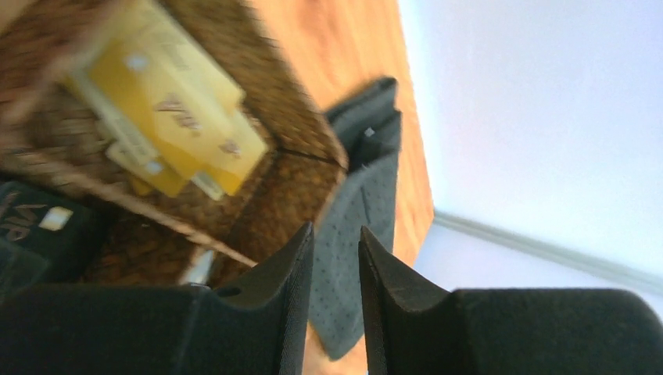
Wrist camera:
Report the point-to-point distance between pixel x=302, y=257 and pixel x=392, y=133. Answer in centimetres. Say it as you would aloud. Thirty-nine centimetres
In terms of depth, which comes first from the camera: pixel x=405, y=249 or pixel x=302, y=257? Pixel x=302, y=257
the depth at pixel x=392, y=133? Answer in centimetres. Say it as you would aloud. Forty-seven centimetres
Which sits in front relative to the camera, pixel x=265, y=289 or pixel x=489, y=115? Pixel x=265, y=289
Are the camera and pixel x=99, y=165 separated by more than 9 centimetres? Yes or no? Yes
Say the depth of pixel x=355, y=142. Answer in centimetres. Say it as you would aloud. Forty-two centimetres
